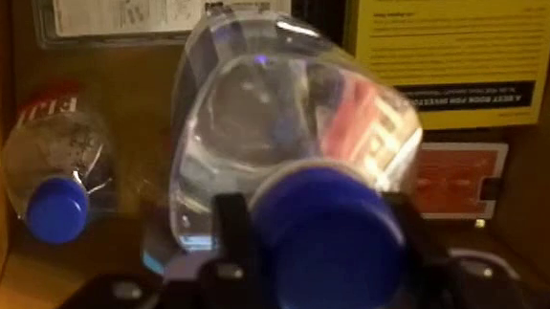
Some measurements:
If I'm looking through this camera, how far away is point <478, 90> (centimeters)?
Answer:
50.2 cm
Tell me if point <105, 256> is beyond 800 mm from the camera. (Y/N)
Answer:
N
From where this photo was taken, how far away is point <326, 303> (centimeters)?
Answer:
15.2 cm
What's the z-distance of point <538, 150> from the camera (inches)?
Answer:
20.4 in
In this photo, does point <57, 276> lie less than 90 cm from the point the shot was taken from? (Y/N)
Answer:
Y
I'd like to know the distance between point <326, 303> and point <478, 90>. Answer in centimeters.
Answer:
38.0 cm
